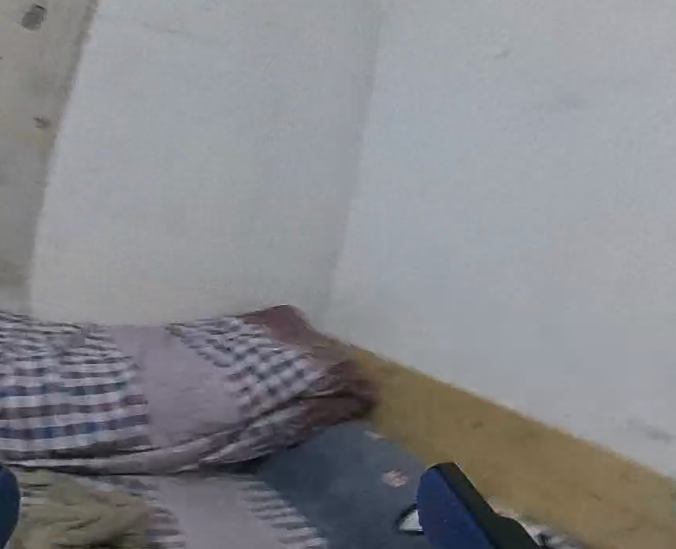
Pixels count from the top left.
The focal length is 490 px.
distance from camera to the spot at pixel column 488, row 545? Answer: 8cm
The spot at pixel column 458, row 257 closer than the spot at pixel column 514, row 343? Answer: no
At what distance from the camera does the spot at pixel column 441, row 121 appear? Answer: 159cm
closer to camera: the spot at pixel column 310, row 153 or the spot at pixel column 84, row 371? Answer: the spot at pixel column 84, row 371
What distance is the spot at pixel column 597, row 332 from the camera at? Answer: 104cm
